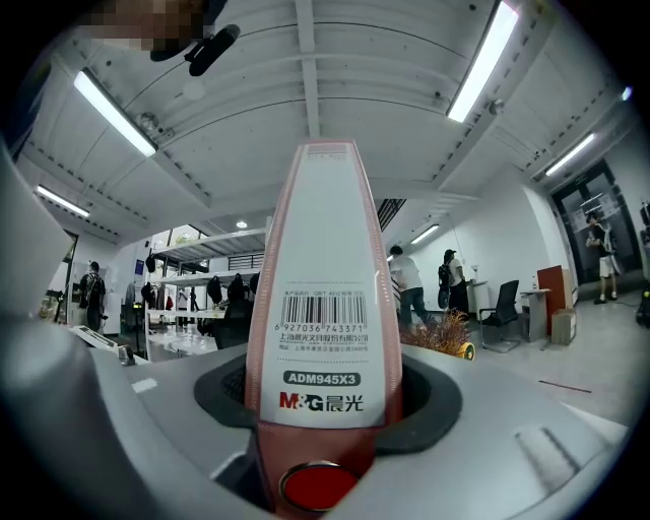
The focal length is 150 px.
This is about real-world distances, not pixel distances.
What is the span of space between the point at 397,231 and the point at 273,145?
3634 millimetres

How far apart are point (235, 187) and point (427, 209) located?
12.546 ft

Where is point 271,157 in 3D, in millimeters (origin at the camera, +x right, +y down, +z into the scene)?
(-687, -1393, 1723)

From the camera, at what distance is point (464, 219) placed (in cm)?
262.6

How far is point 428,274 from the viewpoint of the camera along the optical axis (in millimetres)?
4032

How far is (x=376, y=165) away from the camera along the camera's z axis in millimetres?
1929

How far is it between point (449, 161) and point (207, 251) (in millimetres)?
3781

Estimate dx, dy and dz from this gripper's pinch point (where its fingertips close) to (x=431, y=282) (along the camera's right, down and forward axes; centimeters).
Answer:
(309.3, 48.4, 380.5)

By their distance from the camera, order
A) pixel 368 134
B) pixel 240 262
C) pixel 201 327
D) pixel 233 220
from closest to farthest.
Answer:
pixel 368 134
pixel 201 327
pixel 233 220
pixel 240 262

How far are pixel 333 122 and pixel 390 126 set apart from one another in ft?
2.165

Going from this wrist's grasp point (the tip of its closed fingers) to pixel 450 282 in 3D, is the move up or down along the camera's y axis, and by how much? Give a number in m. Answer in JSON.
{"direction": "down", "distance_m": 0.295}

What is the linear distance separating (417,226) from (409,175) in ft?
7.004

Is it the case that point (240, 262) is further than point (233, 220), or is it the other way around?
point (240, 262)

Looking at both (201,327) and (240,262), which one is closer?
(201,327)

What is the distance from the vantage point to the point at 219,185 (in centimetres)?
199.2

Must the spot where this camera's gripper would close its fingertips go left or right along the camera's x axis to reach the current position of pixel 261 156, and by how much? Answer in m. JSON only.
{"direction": "left", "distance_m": 0.803}

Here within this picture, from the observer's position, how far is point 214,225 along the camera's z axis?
606.9cm

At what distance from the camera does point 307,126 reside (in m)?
1.351

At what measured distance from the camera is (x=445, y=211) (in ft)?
10.017

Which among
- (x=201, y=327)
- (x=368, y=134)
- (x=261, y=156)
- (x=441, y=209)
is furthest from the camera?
(x=441, y=209)

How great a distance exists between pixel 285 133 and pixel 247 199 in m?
1.240

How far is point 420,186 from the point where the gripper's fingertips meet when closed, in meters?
2.972

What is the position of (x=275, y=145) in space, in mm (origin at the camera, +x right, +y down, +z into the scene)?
(-586, -1436, 1547)

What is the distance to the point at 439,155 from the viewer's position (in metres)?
1.638

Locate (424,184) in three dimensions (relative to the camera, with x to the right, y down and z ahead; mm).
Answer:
(1698, -1363, 2180)

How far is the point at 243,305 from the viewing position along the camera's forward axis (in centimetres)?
109.0

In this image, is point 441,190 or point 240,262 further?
point 240,262
